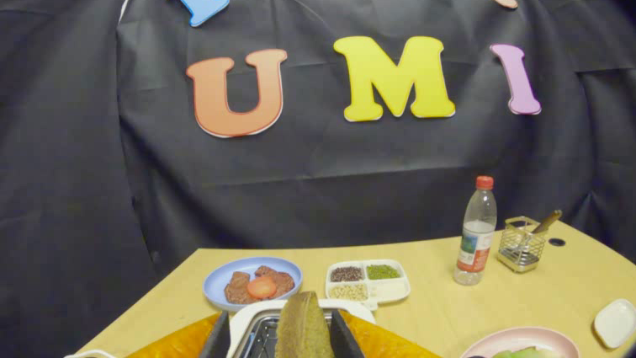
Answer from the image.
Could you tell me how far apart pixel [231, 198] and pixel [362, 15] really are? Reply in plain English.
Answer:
Estimated: 805 mm.
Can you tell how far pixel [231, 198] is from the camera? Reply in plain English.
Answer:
It's 794 mm away.
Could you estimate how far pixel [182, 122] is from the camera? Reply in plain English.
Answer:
Estimated at 743 mm.
